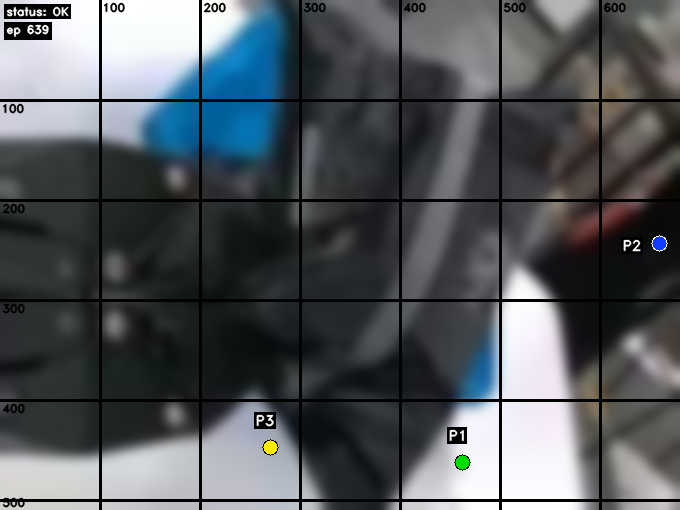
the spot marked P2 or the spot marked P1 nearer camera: the spot marked P1
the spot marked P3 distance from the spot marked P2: 174.4 centimetres
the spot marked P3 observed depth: 44.3 centimetres
